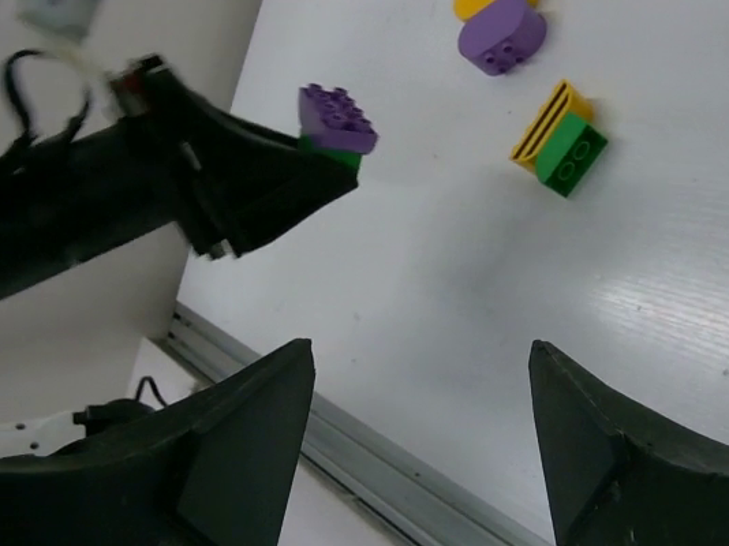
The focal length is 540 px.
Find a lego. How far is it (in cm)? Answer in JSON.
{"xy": [505, 33], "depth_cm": 39.2}
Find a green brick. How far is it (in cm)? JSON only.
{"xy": [575, 144], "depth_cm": 34.4}
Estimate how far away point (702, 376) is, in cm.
29.3
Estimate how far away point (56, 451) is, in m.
0.43
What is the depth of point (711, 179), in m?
0.31
